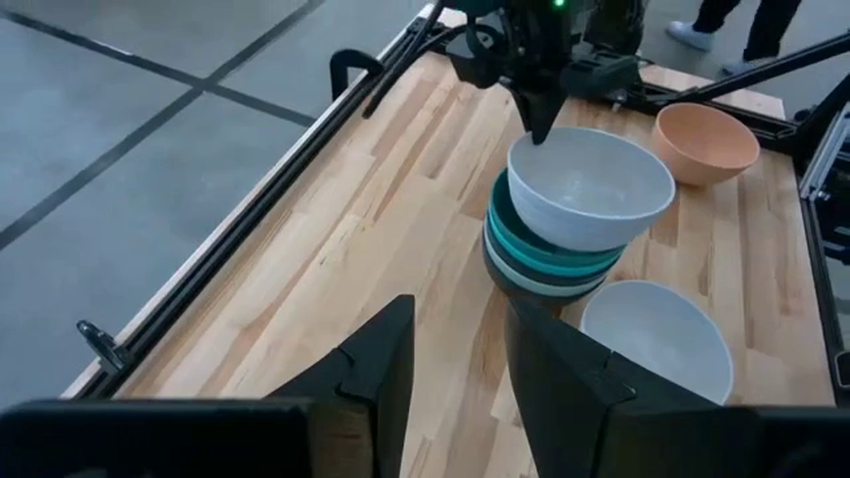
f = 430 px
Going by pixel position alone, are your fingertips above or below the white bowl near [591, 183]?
Below.
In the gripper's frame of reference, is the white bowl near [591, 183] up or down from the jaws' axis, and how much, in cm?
4.0 centimetres down.
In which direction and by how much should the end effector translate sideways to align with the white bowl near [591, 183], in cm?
15.9 centimetres to the right.
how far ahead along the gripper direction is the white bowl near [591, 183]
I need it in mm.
345 millimetres.
